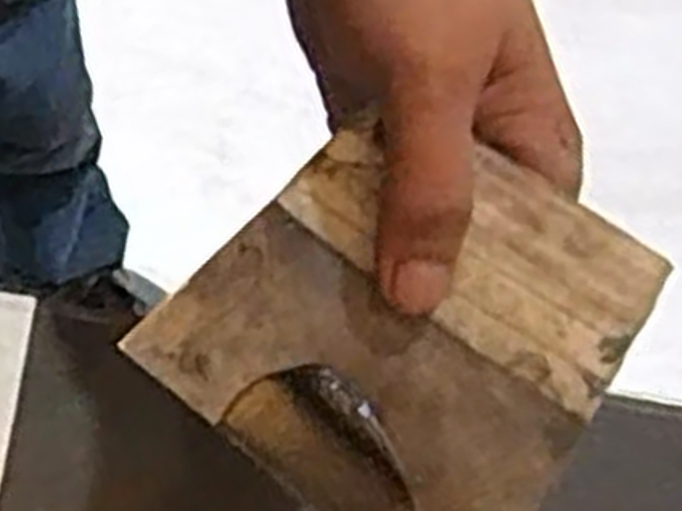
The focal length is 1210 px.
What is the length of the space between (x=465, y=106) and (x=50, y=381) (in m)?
0.236

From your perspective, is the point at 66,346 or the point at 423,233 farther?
the point at 66,346

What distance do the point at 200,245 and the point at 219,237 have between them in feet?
0.092

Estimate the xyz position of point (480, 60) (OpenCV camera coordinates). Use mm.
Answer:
(32, -47, 299)

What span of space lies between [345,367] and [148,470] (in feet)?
0.565

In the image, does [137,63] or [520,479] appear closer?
[520,479]

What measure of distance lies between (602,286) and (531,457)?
45mm

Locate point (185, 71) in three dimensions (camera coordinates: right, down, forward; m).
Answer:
(-0.198, -0.236, 1.534)

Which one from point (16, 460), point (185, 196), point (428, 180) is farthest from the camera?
point (185, 196)

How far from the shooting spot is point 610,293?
0.311 metres

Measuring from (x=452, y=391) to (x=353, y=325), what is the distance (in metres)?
0.029

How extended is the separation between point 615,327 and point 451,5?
8.7 centimetres

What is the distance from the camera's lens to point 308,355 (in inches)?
12.56

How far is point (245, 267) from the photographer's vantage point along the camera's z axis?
1.057 ft

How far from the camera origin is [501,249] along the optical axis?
1.036ft

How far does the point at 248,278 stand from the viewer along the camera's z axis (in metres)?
0.322

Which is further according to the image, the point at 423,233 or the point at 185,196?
the point at 185,196

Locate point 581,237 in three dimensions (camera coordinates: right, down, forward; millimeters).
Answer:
(58, -5, 314)

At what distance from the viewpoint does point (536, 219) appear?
0.316 meters

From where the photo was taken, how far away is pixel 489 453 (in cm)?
30.7

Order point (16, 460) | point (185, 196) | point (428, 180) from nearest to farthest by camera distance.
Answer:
point (428, 180), point (16, 460), point (185, 196)

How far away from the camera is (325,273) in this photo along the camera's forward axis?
0.320 metres

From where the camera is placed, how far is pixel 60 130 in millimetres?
882
